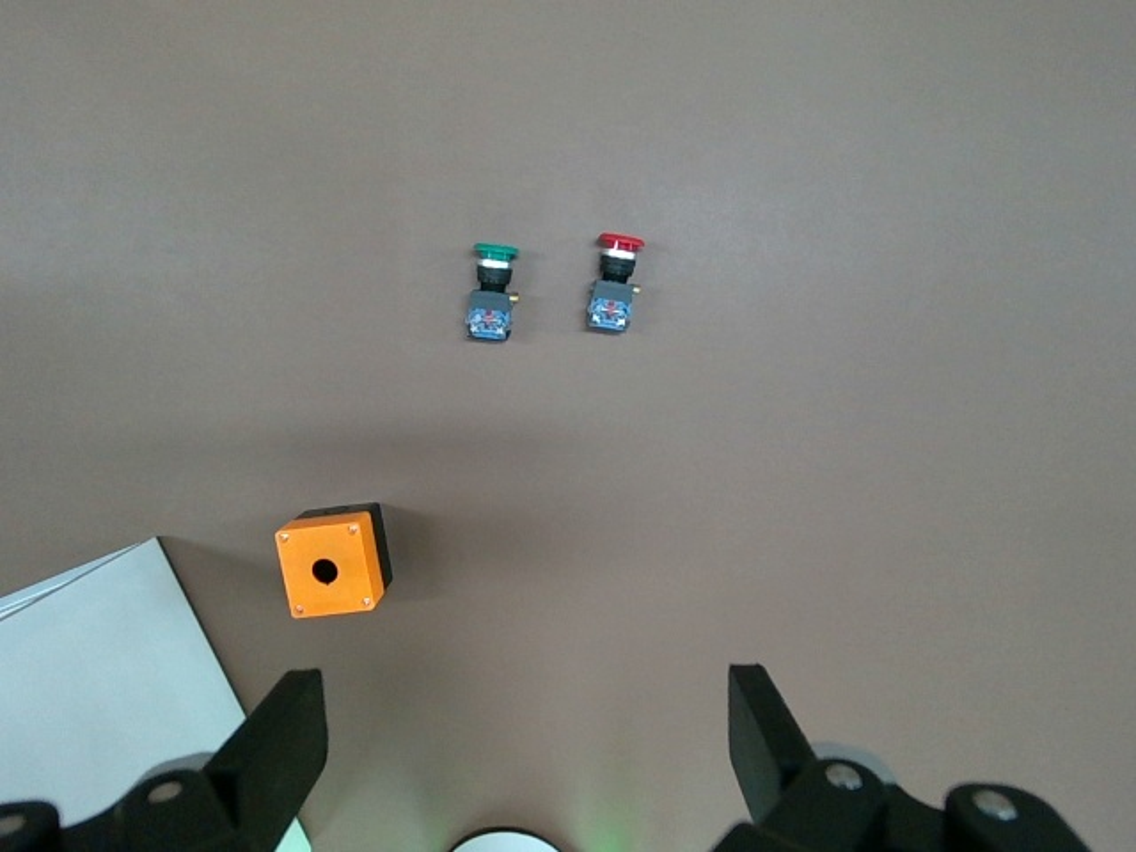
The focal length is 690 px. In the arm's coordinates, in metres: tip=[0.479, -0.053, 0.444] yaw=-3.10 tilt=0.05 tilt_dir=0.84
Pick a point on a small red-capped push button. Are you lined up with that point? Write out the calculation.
Small red-capped push button: pixel (618, 283)
Going straight down, the gripper lands at: (572, 418)
Offset right in the picture ~ 0.041 m
Offset up in the picture ~ 0.116 m
Picture right, in the arm's axes = (cos(yaw), sin(yaw)) = (cos(-3.10), sin(-3.10)) = (-0.999, -0.042)
Picture up, in the arm's axes = (-sin(yaw), cos(yaw)) = (0.042, -0.999)
Move = offset right * picture right + offset up * picture up = 0.041 * (-0.999, -0.042) + 0.116 * (0.042, -0.999) = (-0.036, -0.118) m
Target = tip + move = (0.479, -0.053) + (-0.036, -0.118) = (0.443, -0.171) m
Length of the move = sqrt((-0.036)**2 + (-0.118)**2) = 0.123 m
Lined up (within 0.02 m)? 0.123 >= 0.02, so no
